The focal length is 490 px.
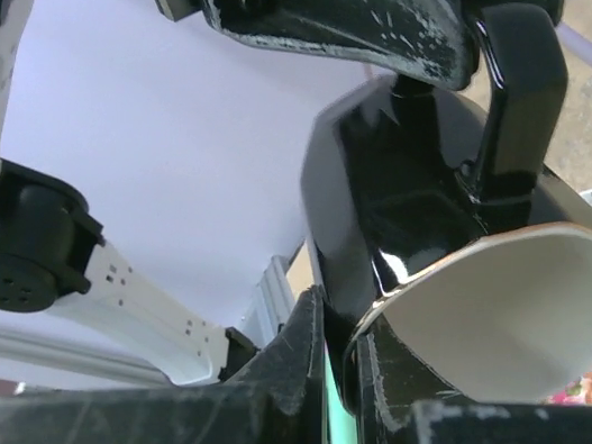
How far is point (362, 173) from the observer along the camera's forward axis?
13.1cm

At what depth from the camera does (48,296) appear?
392 millimetres

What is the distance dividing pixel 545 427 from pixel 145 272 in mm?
856

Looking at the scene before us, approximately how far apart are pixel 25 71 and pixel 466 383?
2.292 feet

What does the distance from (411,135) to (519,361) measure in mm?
83

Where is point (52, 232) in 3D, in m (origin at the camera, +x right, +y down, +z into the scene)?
(-0.183, 0.008, 0.389)

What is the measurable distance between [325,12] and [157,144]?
2.151ft

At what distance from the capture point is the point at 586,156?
14.29 inches

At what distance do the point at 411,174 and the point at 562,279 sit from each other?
0.057m

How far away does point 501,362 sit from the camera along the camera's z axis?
0.151 meters

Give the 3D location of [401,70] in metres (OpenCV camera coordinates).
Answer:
(0.025, -0.036, 0.114)

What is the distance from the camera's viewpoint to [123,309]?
0.445m

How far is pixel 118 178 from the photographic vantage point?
757mm

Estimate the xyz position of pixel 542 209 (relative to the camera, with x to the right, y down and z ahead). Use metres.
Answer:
(0.057, -0.003, 0.107)

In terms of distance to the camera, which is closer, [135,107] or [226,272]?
[135,107]

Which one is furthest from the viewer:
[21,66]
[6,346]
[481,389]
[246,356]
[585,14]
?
[6,346]

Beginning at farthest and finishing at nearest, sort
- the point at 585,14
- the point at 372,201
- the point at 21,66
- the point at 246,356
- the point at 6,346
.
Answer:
the point at 6,346 > the point at 21,66 > the point at 246,356 > the point at 585,14 > the point at 372,201

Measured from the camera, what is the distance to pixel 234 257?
855 mm

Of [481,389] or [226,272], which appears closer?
[481,389]

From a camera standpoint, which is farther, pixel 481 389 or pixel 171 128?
pixel 171 128

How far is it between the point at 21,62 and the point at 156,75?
16.1cm

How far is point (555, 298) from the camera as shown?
0.458 feet

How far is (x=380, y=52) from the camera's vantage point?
0.116 m
